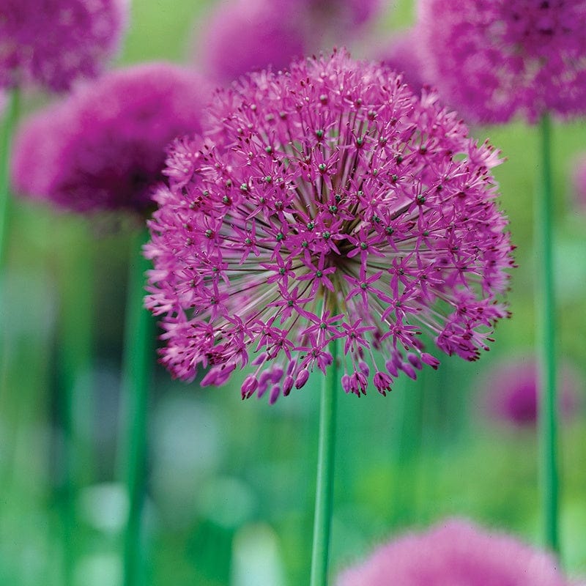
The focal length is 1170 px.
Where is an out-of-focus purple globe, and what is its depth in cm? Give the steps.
Pixel: (109, 138)
Opposite edges: (18, 190), (206, 82)
Span in pixels = sqrt((206 - 18)**2 + (190 - 82)**2) = 217 px
Actual span ~ 8.1 cm
Distance = focal length * actual span / span in pixels = 1170 * 8.1 / 217 = 43.7 cm
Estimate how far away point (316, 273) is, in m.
0.327
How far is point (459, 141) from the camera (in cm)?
34.4
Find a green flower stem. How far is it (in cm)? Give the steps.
Pixel: (546, 346)
Opposite edges: (546, 114), (554, 551)
Span in pixels = sqrt((554 - 546)**2 + (551 - 114)**2) = 437 px
Actual span ~ 14.4 cm
Distance = focal length * actual span / span in pixels = 1170 * 14.4 / 437 = 38.6 cm
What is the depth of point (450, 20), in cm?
39.8
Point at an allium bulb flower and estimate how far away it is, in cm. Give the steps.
Pixel: (327, 234)
Opposite edges: (151, 280), (494, 187)
Span in pixels = sqrt((494 - 151)**2 + (280 - 187)**2) = 355 px
Actual span ~ 10.3 cm
Distance = focal length * actual span / span in pixels = 1170 * 10.3 / 355 = 33.9 cm
